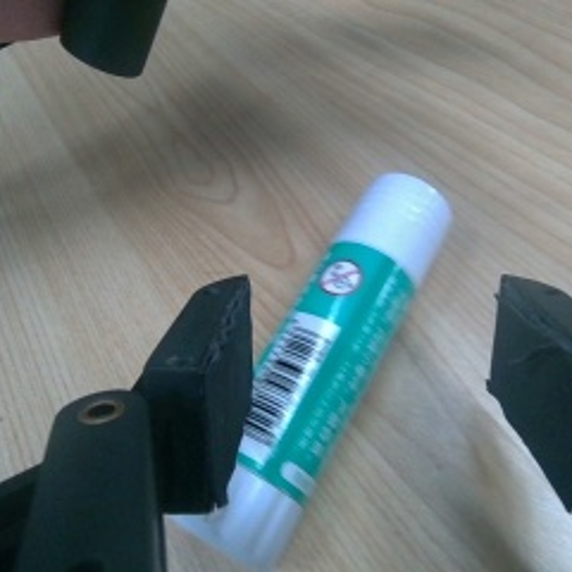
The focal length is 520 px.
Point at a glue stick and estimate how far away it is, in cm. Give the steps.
Location: (315, 368)
Endpoints: (272, 341), (363, 388)
Apparent size = sqrt((363 - 272)^2 + (388 - 341)^2) = 102 px
Real size ≈ 2.3 cm
Distance from the camera = focal length * real size / apparent size = 520 * 2.3 / 102 = 11.7 cm
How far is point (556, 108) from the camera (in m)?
0.18
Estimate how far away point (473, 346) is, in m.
0.13
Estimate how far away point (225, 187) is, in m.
0.18
